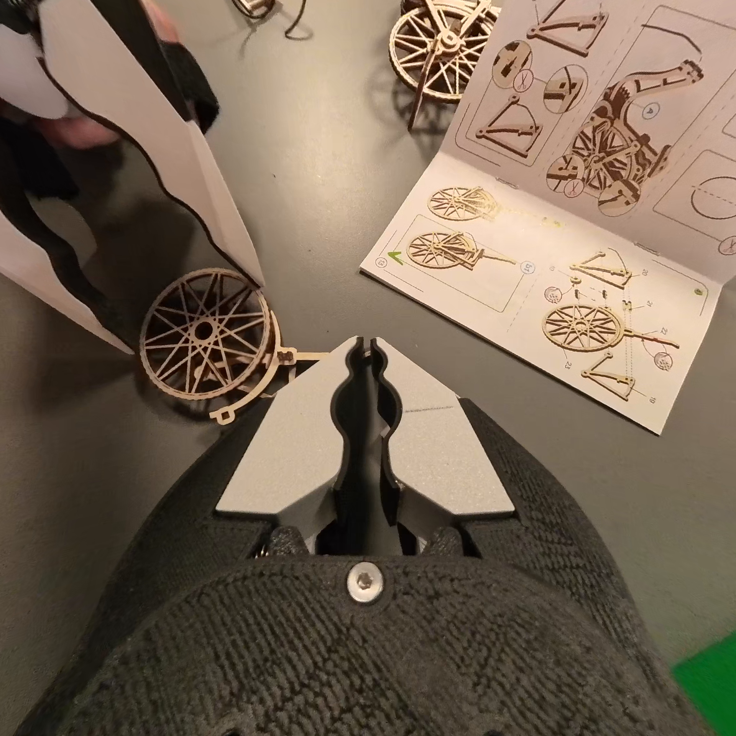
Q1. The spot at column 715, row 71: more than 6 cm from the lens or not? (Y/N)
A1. Y

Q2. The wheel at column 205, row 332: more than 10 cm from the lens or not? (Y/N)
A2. Y

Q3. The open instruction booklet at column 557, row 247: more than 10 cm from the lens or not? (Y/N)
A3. Y

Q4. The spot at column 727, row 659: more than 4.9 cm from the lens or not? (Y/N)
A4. Y

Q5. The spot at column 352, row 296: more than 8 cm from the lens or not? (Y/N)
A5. Y

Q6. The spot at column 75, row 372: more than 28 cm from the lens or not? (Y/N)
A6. N

